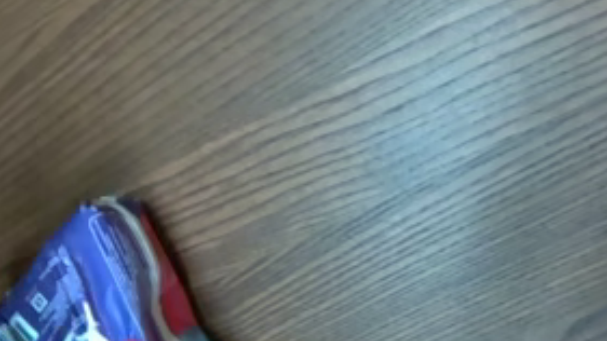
[request] Does the point at [491, 72] appear deeper in the image than the point at [24, 236]? (yes/no)
[reply] No.
[request] the camera and the point at [595, 93] less than 6 inches apart? (yes/no)
[reply] No.
[request] What distance separates the point at [24, 236] from the point at [370, 11] in inches? Tell me briefly.
[reply] Estimated: 10.3 inches.
[request] The point at [346, 16] — depth in inches? Tell me briefly.
[reply] Approximately 15.0 inches.
